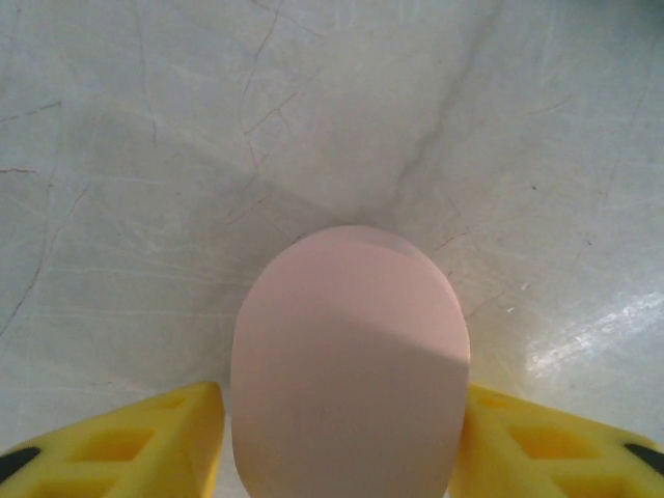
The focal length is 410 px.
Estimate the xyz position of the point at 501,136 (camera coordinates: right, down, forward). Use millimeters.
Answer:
(34, -22, 79)

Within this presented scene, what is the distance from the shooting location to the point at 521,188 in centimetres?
8.1

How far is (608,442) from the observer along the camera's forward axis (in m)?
0.061

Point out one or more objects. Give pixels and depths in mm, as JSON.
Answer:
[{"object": "pink oval charging case", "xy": [351, 363], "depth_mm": 66}]

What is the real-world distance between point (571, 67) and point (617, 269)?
1.61 inches

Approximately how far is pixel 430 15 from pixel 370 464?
8.2 cm

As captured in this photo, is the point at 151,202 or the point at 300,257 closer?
the point at 300,257

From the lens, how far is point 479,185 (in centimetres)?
8.2

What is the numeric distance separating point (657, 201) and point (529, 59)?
0.122 feet

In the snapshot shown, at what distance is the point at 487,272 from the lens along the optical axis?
0.085 meters

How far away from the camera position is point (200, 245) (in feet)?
0.300

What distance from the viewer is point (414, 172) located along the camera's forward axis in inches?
3.25

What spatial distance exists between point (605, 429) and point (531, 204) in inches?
1.63

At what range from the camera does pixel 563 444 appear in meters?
0.064

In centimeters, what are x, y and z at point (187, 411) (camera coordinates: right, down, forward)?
(-2.5, 2.8, 7.2)

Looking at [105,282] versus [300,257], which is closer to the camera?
[300,257]

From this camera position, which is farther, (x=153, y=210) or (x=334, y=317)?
(x=153, y=210)

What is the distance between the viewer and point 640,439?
0.204 feet
